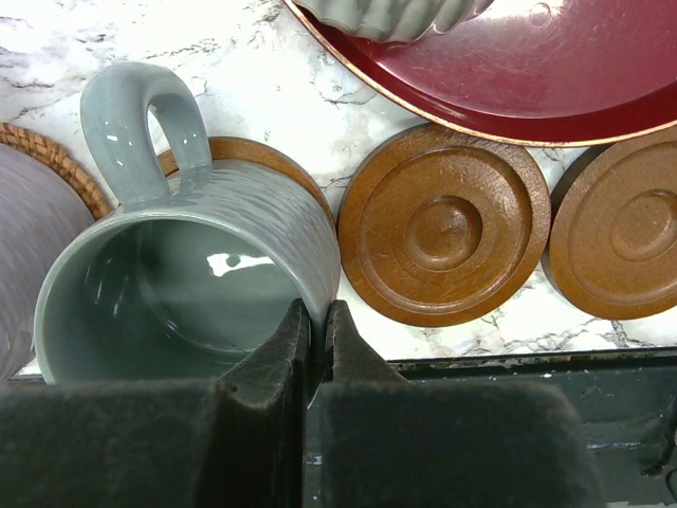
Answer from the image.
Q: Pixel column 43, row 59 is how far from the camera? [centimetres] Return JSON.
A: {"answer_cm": 17.9}
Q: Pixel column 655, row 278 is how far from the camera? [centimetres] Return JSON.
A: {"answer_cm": 23.1}
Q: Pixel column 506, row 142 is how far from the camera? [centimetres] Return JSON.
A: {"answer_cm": 17.8}
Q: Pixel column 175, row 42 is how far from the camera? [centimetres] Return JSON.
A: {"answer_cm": 18.0}
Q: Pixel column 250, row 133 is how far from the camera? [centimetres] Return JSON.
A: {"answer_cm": 19.6}
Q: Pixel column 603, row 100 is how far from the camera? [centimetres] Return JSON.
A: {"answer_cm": 19.6}
